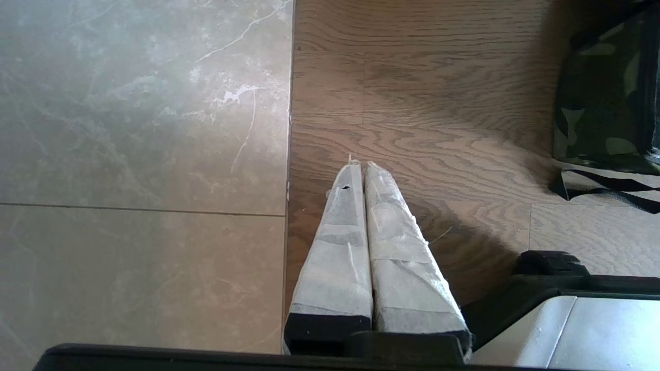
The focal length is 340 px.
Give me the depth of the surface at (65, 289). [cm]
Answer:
The surface at (65, 289) is at a depth of 62.1 cm.
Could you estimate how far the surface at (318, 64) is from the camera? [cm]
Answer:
Relative to the camera, the surface at (318, 64) sits at a depth of 59.4 cm.
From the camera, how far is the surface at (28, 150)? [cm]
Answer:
Measured from the camera, the surface at (28, 150) is 61.2 cm away.
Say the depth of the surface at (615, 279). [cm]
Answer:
Along the camera's viewing axis, the surface at (615, 279) is 39.3 cm out.
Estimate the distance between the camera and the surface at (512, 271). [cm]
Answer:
Relative to the camera, the surface at (512, 271) sits at a depth of 59.6 cm.
